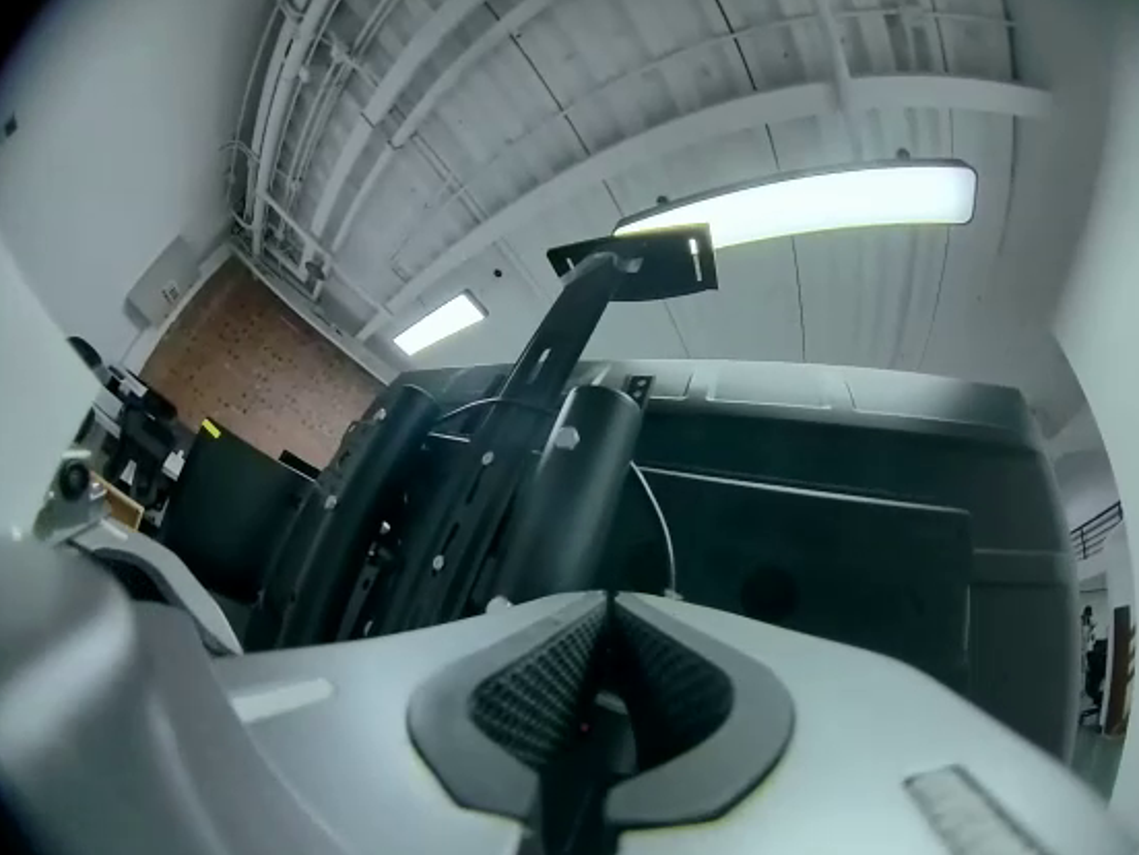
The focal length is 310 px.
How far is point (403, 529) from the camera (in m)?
0.246
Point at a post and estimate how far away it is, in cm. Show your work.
Location: (568, 467)
Edge pixels: (529, 484), (616, 510)
Apparent span = sqrt((616 - 529)^2 + (510 - 484)^2) = 91 px
Physical span: about 4.8 cm
Depth = focal length * physical span / apparent span = 310 * 4.8 / 91 = 16.4 cm
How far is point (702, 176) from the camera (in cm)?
103.7
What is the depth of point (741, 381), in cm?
35.1
